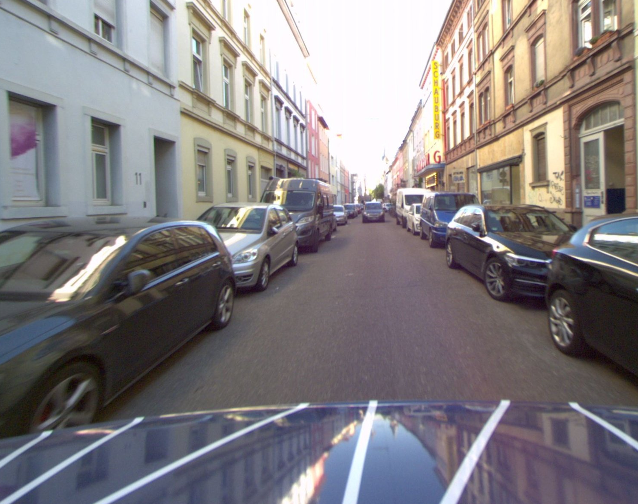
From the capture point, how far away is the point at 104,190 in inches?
379

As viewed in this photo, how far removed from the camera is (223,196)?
1580 centimetres

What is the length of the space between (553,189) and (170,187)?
12087 millimetres

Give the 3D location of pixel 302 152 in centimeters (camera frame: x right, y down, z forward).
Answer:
(-121, -827, 3223)

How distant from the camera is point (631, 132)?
7.67 metres

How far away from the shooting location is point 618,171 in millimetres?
10263

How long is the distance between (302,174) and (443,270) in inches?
852

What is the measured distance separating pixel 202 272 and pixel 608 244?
14.0 feet

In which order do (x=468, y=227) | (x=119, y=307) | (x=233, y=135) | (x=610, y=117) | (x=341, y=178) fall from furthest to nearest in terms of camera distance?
(x=341, y=178), (x=233, y=135), (x=610, y=117), (x=468, y=227), (x=119, y=307)

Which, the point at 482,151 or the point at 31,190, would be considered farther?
the point at 482,151

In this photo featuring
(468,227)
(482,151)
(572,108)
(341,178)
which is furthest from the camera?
(341,178)

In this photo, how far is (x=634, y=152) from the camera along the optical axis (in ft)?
25.2

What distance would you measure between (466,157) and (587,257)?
22.1 meters

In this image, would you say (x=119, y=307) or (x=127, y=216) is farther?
(x=127, y=216)

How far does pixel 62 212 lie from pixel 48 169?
0.83 m

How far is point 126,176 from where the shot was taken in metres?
9.93

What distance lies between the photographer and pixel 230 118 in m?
16.5

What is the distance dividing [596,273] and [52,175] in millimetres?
8815

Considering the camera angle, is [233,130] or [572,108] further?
[233,130]

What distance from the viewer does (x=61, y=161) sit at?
8.01m

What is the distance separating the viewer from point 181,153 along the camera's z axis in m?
12.5

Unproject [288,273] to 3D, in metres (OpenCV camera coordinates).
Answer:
(-0.66, 0.50, 9.91)

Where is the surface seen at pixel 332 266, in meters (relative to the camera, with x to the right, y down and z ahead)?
(0.43, 0.35, 10.48)
